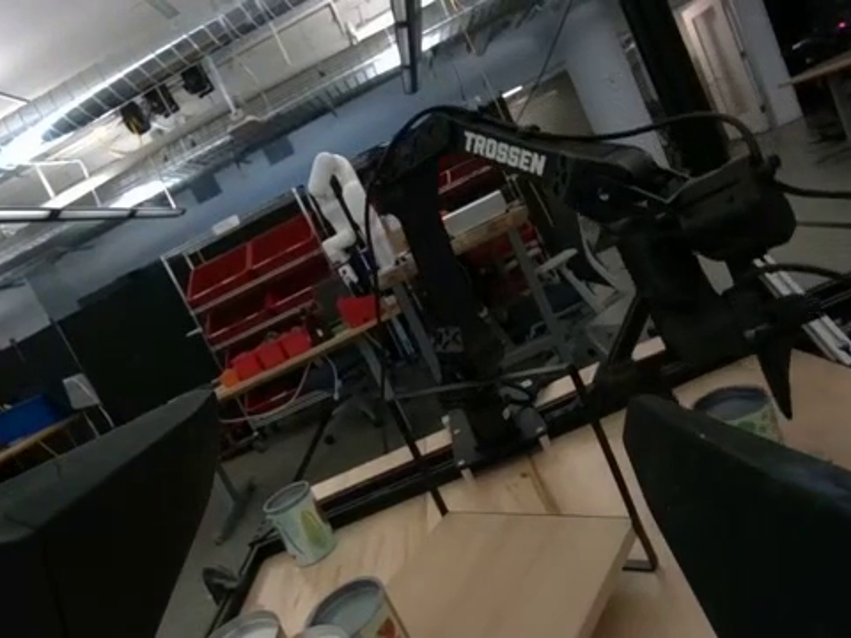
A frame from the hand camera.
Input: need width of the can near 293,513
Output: 5.8 centimetres
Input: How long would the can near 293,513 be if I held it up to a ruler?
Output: 10.3 centimetres
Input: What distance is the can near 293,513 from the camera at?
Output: 72.6 centimetres
